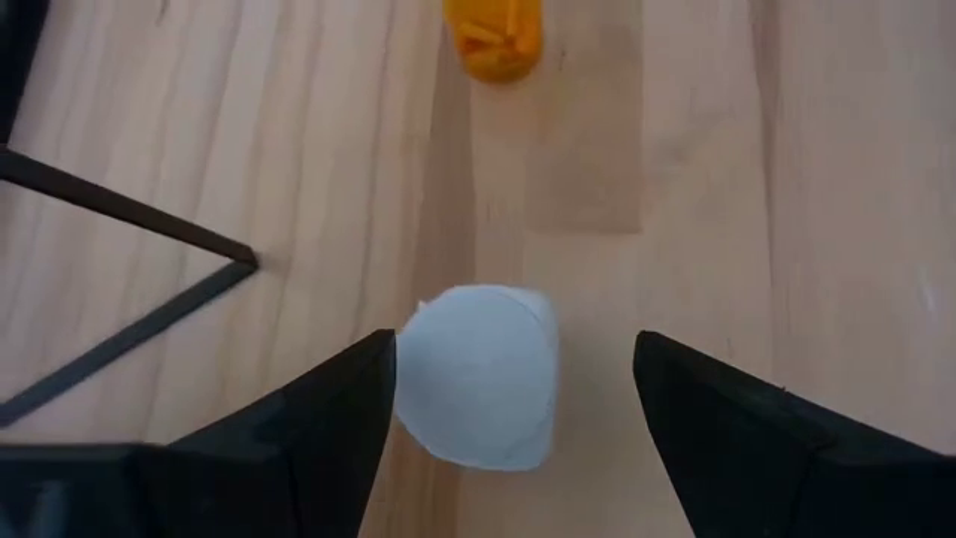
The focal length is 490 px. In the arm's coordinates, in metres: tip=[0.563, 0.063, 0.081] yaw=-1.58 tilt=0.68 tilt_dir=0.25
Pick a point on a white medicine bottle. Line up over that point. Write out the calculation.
White medicine bottle: at (478, 377)
Spot straight below the gripper: (525, 357)
Gap right in the image: about -0.011 m
Gap up in the image: about -0.004 m
Image right, in the arm's axes = (cos(yaw), sin(yaw)) = (cos(-1.58), sin(-1.58)) = (-0.009, -1.000)
Image up, in the arm's axes = (-sin(yaw), cos(yaw)) = (1.000, -0.009)
Move = gap right * image right + gap up * image up = -0.011 * (-0.009, -1.000) + (-0.004) * (1.000, -0.009) = (-0.004, 0.011) m
Goal = tip + move = (0.563, 0.063) + (-0.004, 0.011) = (0.559, 0.074) m
Length of the move = sqrt((-0.004)^2 + 0.011^2) = 0.012 m
Lined up before the move (within 0.02 m)? 0.012 < 0.02, so yes
